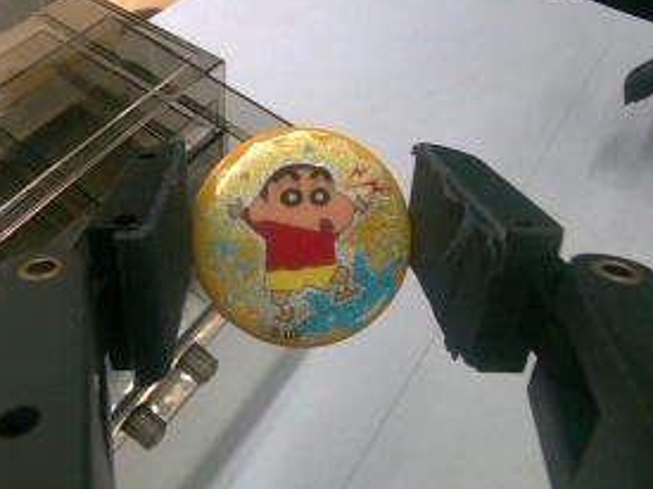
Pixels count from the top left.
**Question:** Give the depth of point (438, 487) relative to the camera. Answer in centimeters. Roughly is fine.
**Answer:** ~24 cm

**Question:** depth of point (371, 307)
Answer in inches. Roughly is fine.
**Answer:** ~4 in

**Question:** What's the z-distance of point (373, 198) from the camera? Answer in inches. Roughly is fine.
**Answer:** ~4 in

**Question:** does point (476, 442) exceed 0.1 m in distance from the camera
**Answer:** yes

